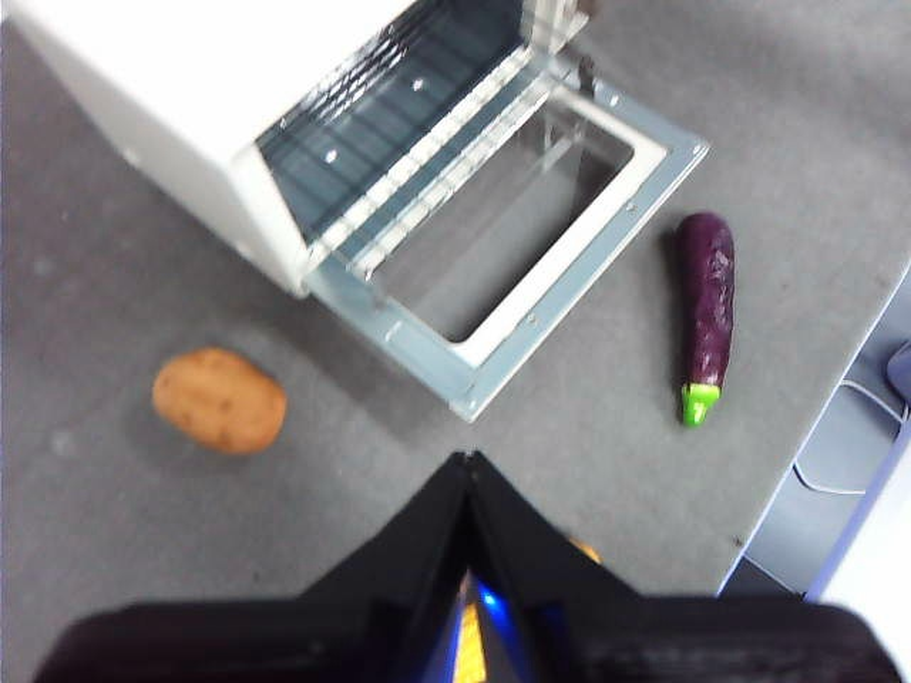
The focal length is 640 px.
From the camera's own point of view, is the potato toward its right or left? left
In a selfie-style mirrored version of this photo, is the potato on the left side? no
